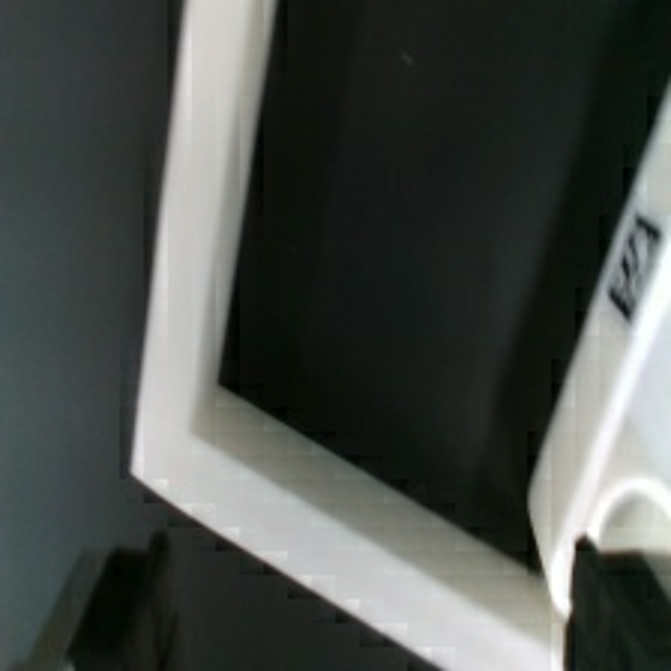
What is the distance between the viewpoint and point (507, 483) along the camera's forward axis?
20.4cm

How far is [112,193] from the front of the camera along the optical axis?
204mm

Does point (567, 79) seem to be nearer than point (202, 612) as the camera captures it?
Yes

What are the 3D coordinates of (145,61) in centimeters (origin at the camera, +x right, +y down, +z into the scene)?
(-7.9, -6.1, 19.3)

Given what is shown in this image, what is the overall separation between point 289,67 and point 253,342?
0.067 meters

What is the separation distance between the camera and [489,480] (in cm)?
20.4

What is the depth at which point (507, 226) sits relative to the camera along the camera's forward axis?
186 millimetres

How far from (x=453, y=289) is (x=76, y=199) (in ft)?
0.535

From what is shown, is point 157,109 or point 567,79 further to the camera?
point 157,109

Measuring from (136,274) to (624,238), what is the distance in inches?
7.78

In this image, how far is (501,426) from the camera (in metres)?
0.200

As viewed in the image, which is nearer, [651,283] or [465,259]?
[651,283]

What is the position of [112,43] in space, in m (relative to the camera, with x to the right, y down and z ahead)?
(-0.093, -0.066, 0.193)

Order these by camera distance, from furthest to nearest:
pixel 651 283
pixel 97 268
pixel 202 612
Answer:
pixel 202 612
pixel 97 268
pixel 651 283

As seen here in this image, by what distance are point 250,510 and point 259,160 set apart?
80mm

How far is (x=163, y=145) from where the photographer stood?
0.197 meters

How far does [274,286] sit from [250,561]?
0.257 feet

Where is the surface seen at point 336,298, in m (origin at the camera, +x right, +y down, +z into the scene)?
(-0.001, -0.008, 0.199)

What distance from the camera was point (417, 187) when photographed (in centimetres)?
18.8

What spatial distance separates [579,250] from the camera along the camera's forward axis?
18.4cm

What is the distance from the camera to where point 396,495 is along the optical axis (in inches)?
8.23

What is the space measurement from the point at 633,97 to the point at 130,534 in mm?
241

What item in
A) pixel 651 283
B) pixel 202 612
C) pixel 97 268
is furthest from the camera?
pixel 202 612
